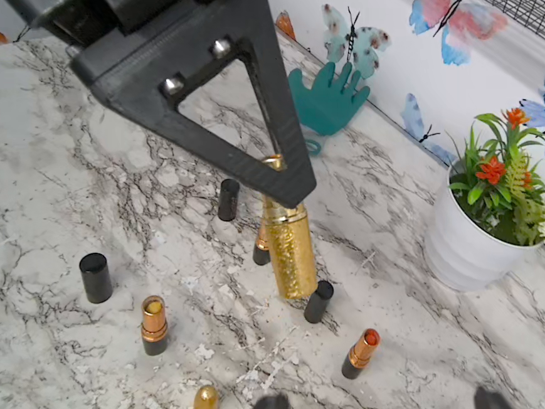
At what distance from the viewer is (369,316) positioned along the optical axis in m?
0.447

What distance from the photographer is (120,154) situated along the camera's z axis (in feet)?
1.756

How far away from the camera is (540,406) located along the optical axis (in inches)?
16.05

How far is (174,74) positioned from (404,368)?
1.231 feet

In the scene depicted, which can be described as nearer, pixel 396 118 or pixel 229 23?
pixel 229 23

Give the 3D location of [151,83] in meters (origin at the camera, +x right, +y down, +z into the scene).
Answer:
(-0.035, -0.035, 0.140)

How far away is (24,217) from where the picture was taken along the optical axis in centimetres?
46.7

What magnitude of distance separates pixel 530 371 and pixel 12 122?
0.633m

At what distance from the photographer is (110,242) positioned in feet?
1.524

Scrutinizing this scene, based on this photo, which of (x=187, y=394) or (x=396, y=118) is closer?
(x=187, y=394)

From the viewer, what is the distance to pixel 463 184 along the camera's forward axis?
419 mm

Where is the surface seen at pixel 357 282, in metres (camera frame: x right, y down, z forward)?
(0.100, 0.082, 0.472)

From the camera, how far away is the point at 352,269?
0.483m

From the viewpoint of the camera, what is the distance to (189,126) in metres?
0.144

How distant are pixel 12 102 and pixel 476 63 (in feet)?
1.937

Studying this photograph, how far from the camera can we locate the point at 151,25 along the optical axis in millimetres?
138

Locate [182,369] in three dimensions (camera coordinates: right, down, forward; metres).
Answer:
(-0.070, 0.131, 0.396)

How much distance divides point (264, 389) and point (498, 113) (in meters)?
0.469

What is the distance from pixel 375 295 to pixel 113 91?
0.388m

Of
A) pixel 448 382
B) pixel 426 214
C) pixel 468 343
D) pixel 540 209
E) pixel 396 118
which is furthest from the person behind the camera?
pixel 396 118

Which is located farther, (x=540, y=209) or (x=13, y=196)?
(x=13, y=196)

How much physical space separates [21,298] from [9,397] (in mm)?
77

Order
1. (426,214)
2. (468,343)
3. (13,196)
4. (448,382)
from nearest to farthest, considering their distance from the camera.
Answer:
(448,382), (468,343), (13,196), (426,214)
